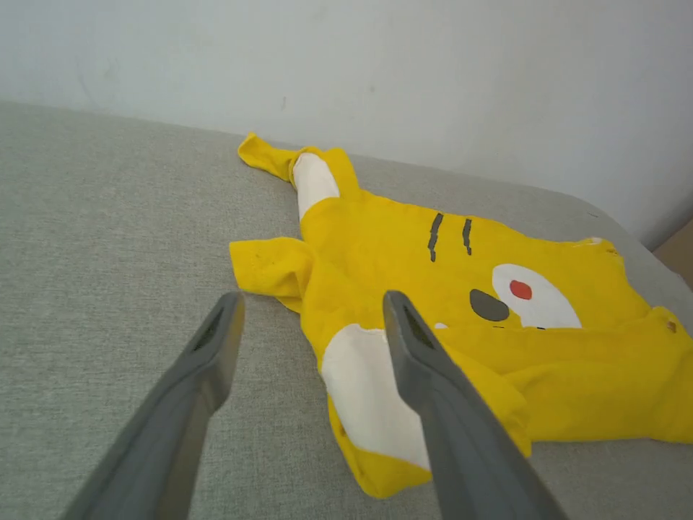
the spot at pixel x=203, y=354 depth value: 77 mm
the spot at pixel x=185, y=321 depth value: 193 mm
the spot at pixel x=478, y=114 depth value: 604 mm
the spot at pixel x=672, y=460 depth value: 240 mm
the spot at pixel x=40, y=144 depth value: 275 mm
